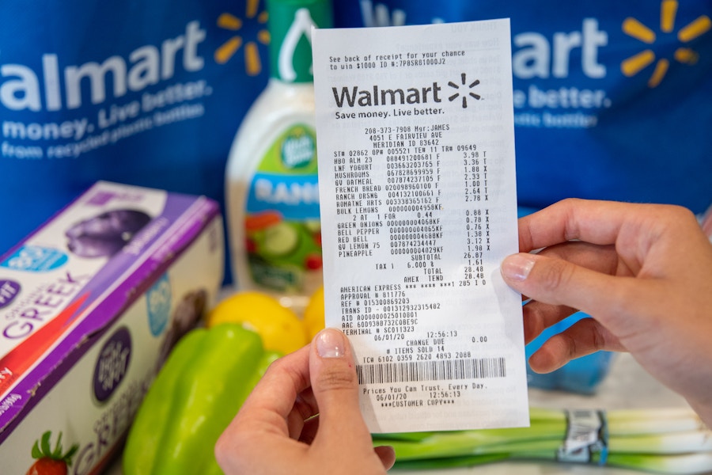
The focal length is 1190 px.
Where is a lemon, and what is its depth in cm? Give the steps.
Position in the image: (262, 320)
Edges: (220, 302), (307, 340)
Apparent size = sqrt((307 - 220)**2 + (340 - 302)**2) = 95 px
Physical size ~ 5.4 cm
Depth = focal length * physical size / apparent size = 1190 * 5.4 / 95 = 67.6 cm
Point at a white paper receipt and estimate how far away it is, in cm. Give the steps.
Position in the image: (423, 219)
Edges: (404, 26), (442, 428)
Apparent size = sqrt((442 - 404)**2 + (428 - 26)**2) = 404 px
Physical size ~ 17.3 cm
Depth = focal length * physical size / apparent size = 1190 * 17.3 / 404 = 51.0 cm
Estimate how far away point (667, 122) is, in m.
0.715
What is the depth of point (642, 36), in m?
0.683
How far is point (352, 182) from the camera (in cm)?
50.5
